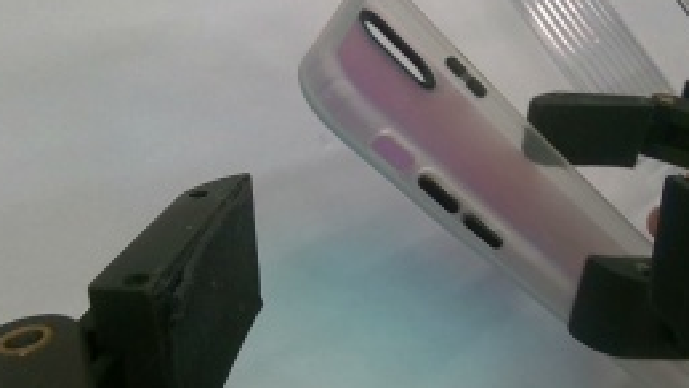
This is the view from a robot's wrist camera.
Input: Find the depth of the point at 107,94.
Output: 20.1 cm
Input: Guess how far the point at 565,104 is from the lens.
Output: 18.2 cm
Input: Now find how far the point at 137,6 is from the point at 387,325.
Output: 14.8 cm
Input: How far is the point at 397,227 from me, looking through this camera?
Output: 22.6 cm
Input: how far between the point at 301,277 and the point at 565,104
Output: 10.5 cm
